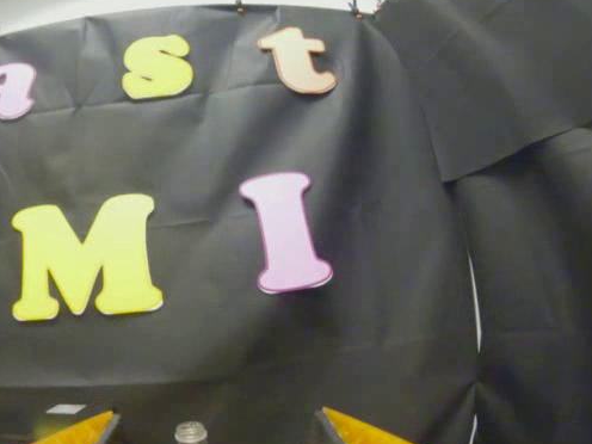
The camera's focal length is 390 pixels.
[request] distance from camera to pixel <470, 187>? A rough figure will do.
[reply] 0.84 m
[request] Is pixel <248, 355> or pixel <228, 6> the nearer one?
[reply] pixel <248, 355>
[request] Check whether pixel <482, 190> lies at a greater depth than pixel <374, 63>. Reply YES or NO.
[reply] NO
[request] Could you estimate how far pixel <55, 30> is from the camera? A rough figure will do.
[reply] 0.90 m
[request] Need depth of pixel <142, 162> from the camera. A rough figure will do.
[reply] 0.84 m
